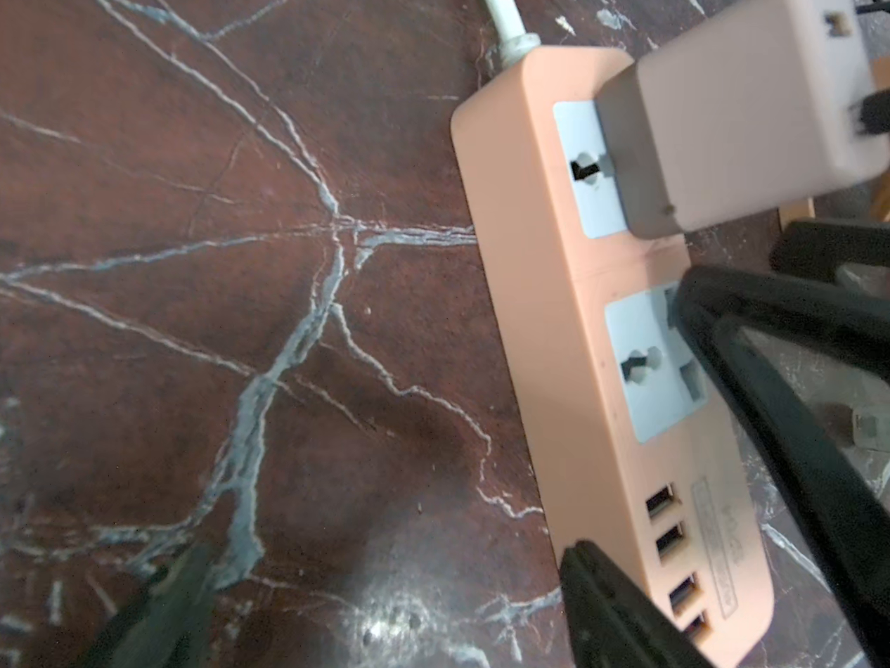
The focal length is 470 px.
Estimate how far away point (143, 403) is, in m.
0.10
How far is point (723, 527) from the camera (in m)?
0.13
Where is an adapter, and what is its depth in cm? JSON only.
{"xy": [730, 124], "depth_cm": 10.0}
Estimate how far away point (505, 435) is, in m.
0.14
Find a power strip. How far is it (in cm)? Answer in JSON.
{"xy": [627, 422], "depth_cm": 11.6}
